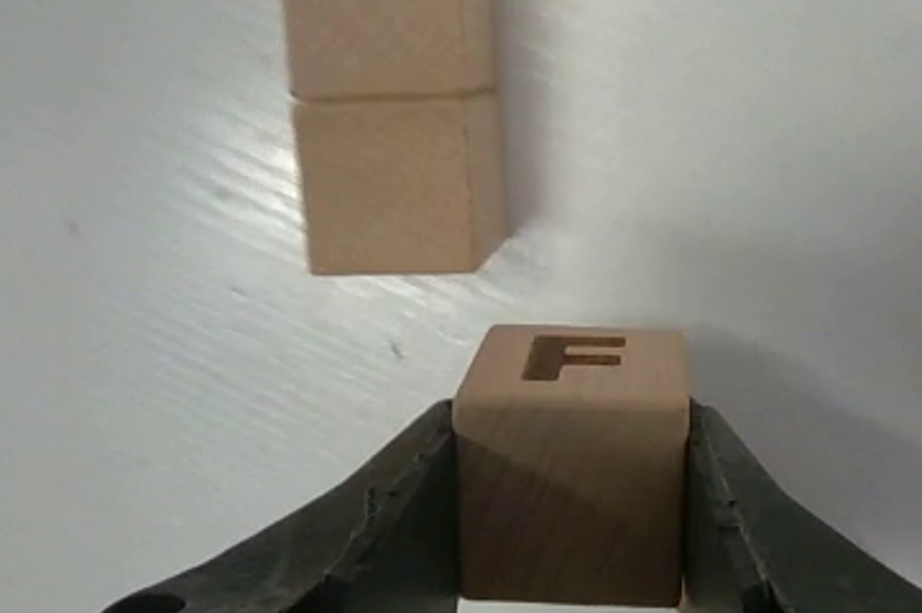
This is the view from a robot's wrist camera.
Question: Not the length, the width: how wide is the light brown cube seen at <399, 177> in m?
Answer: approx. 0.035 m

Question: Compute the depth of the wood block seen at <570, 415> in camera coordinates. (Unit: m)
Answer: approx. 0.125 m

Question: In three-dimensional space, how far apart are the light brown cube seen at <399, 177> and the wood block seen at <570, 415> in m?
Answer: approx. 0.064 m

